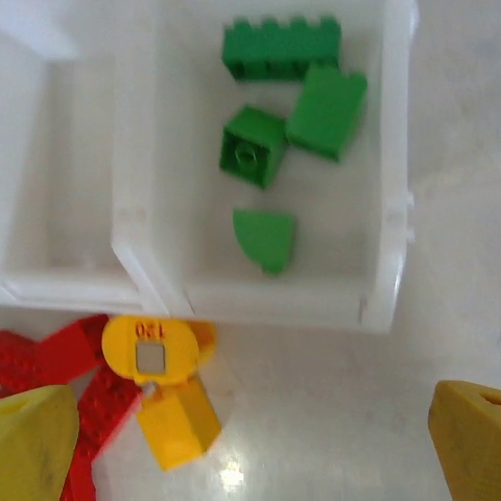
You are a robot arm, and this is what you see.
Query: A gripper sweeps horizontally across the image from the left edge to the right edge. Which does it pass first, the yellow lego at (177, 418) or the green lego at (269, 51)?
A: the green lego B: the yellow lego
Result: B
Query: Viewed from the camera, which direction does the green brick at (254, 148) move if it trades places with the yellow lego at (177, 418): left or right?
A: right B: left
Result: B
